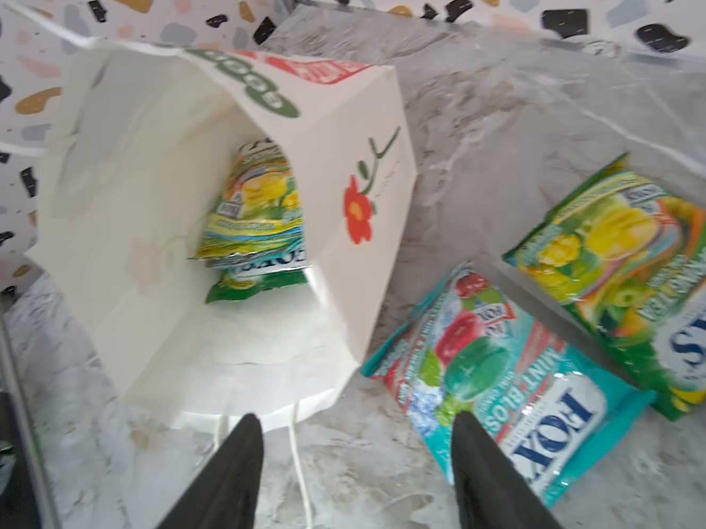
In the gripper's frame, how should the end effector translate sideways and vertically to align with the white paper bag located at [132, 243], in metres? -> Left 0.159 metres / down 0.036 metres.
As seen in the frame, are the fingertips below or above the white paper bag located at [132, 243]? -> Below.
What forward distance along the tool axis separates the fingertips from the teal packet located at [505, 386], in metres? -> 0.115 metres.
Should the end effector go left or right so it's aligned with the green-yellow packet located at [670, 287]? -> Right.
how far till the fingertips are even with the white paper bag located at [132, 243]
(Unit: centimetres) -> 16.5 centimetres.
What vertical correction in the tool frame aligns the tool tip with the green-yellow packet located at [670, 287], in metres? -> Down 0.055 metres.
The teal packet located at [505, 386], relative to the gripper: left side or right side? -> Right.
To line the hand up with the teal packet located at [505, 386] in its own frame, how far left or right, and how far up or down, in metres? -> Right 0.108 metres / down 0.119 metres.
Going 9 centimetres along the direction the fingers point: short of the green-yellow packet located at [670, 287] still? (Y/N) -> Y.
